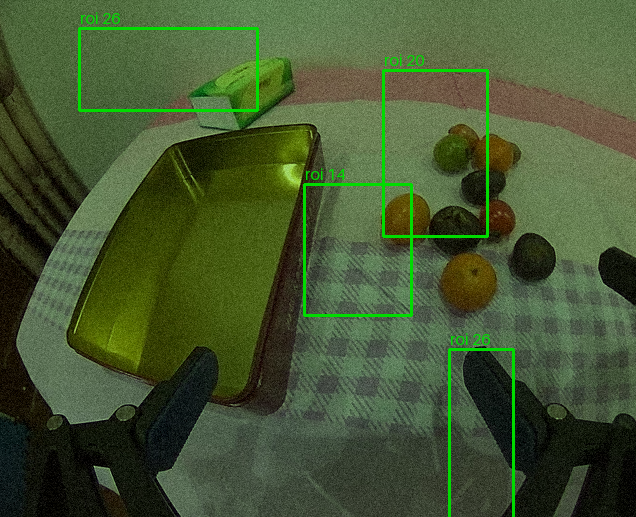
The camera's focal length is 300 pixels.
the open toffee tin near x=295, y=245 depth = 0.19 m
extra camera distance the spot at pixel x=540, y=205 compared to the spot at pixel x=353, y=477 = 0.08 m
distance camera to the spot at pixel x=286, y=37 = 0.42 m
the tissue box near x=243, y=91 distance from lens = 0.33 m
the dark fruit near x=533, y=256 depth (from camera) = 0.17 m
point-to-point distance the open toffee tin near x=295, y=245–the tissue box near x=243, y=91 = 0.27 m
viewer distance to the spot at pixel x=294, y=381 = 0.17 m
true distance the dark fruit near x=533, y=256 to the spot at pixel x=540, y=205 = 0.09 m
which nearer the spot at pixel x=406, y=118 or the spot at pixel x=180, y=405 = the spot at pixel x=180, y=405
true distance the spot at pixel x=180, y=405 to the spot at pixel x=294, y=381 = 0.11 m
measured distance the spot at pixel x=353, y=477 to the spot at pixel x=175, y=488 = 0.12 m
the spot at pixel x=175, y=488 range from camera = 0.14 m
